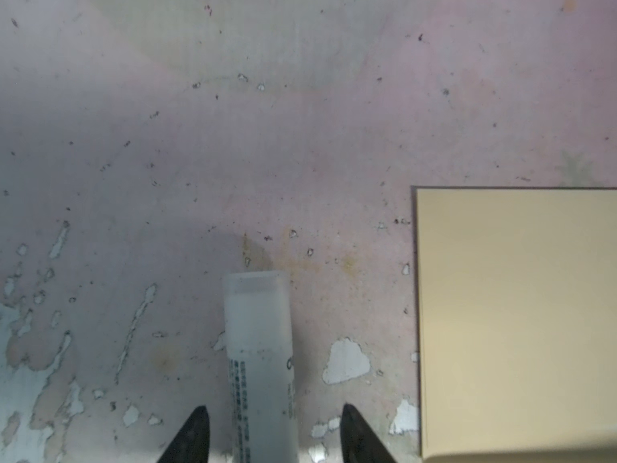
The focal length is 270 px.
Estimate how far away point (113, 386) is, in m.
0.116
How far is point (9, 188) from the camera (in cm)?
11.9
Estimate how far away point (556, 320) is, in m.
0.120
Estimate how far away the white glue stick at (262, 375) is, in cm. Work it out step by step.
Real size ≈ 2.3 cm
Edges: (229, 378), (294, 374)
Apparent size = √((294 − 229)² + (378 − 374)²) = 65 px
Depth = focal length × real size / apparent size = 270 × 2.3 / 65 = 9.6 cm
